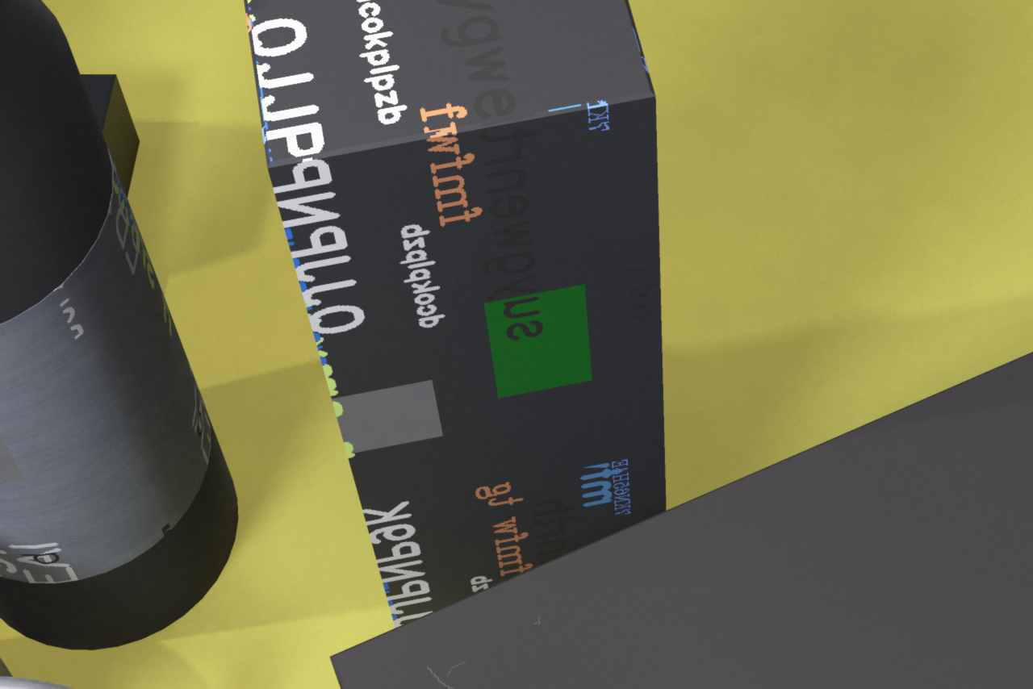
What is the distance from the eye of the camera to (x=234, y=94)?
2.185 ft

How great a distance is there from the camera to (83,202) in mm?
436

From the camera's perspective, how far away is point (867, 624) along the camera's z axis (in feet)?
1.522

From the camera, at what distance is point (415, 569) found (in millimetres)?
521

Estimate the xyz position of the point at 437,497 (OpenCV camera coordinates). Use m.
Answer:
(-0.019, 0.037, 0.493)

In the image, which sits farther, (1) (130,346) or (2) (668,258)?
(2) (668,258)

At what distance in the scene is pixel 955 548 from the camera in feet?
1.551

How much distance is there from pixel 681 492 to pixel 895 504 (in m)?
0.102

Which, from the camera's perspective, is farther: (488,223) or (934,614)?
(934,614)

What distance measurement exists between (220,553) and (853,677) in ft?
0.624

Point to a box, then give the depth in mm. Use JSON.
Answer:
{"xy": [474, 270], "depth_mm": 421}

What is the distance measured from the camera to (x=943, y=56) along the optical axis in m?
0.653

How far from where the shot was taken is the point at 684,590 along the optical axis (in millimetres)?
472

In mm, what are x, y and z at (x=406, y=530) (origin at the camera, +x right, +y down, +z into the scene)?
(-27, 46, 504)

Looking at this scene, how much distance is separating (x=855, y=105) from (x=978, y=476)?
19.4 cm

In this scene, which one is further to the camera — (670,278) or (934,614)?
(670,278)

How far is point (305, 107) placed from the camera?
1.278 feet

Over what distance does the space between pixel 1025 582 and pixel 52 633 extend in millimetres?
256
